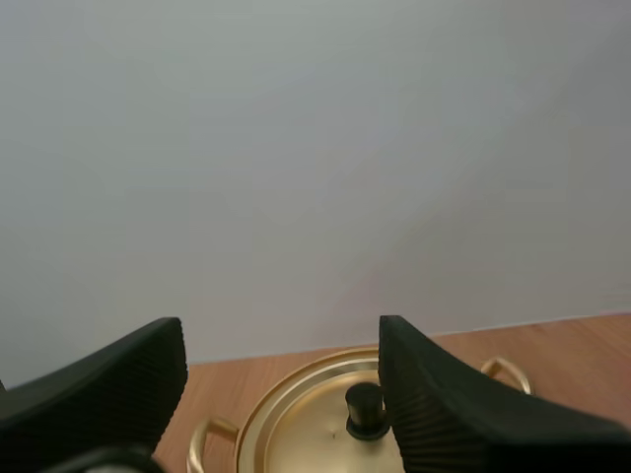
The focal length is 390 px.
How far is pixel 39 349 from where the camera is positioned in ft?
1.530

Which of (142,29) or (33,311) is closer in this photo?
(142,29)

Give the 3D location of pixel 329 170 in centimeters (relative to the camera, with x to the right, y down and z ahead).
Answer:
(0.7, -6.5, 38.5)

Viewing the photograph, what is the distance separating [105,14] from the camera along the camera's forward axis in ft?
1.128

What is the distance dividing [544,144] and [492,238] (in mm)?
106

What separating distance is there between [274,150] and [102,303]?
27.3 cm

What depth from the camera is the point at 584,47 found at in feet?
1.125

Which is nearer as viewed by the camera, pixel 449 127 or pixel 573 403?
pixel 573 403

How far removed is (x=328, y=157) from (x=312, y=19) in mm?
123

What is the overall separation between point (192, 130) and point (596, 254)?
1.455 feet

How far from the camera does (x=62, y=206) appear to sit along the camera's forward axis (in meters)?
0.401

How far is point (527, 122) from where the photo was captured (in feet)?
1.200

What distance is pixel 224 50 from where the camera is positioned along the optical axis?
34.9 cm

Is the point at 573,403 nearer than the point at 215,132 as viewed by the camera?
Yes

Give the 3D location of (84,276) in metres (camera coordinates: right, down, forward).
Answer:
(-0.270, 0.046, 0.431)

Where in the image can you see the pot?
(286,434)

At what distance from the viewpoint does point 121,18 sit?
0.344 metres

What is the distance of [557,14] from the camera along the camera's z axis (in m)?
0.334

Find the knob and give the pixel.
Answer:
[367, 412]
